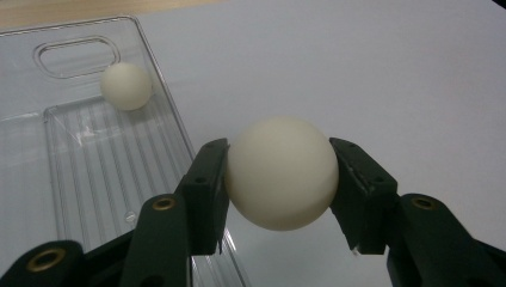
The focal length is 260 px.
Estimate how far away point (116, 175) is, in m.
0.200
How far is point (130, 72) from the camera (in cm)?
20.8
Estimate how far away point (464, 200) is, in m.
0.229
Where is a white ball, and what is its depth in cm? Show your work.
Location: (125, 83)
Edges: (126, 63), (126, 109)
Apparent size = 109 - 63 = 46 px
Physical size: about 3.7 cm
Distance = focal length * physical size / apparent size = 260 * 3.7 / 46 = 20.9 cm
